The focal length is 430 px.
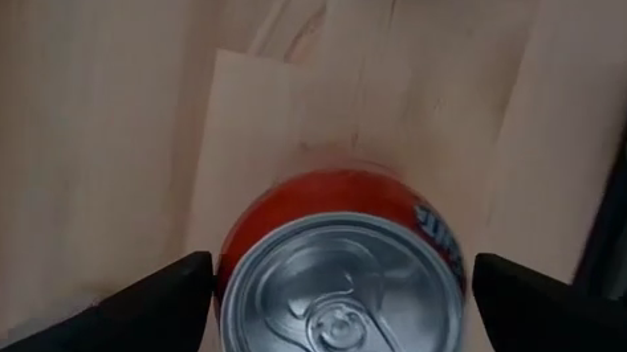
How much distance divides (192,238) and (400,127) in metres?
0.119

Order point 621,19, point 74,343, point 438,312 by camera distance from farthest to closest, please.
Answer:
point 621,19
point 438,312
point 74,343

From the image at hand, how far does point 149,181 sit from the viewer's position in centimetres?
21.6

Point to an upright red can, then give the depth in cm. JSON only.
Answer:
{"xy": [338, 328], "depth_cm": 9.4}

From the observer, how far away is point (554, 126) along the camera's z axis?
205mm

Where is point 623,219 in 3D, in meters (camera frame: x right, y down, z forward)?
(0.150, 0.021, 0.207)

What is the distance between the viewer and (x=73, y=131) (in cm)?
21.3

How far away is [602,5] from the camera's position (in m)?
0.196

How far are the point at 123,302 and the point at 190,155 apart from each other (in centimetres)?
14.5

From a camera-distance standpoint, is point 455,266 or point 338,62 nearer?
point 455,266

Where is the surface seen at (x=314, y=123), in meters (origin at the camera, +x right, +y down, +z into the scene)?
(0.001, -0.025, 0.209)

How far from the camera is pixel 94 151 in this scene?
21.4 centimetres

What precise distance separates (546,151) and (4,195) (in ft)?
0.898

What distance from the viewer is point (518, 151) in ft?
0.680

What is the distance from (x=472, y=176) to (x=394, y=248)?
13.4cm

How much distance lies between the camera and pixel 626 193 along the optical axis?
0.673ft

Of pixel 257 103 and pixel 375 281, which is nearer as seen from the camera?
pixel 375 281

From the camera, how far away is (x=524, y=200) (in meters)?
0.211
